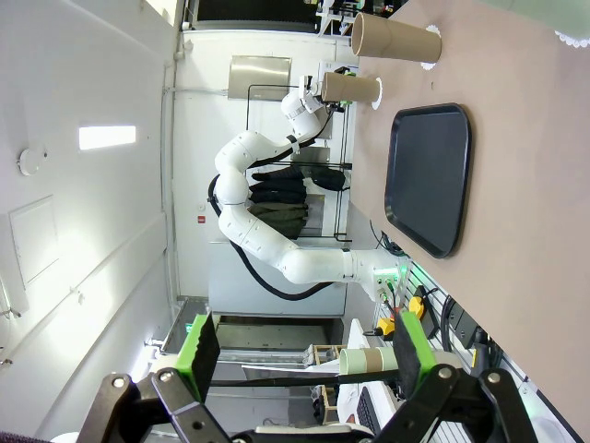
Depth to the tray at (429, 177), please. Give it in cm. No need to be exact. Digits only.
60

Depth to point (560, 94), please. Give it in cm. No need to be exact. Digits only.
26

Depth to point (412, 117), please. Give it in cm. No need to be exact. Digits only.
66

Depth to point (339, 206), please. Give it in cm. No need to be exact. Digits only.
452

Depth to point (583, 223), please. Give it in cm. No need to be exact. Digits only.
25

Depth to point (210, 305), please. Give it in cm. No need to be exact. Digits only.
446

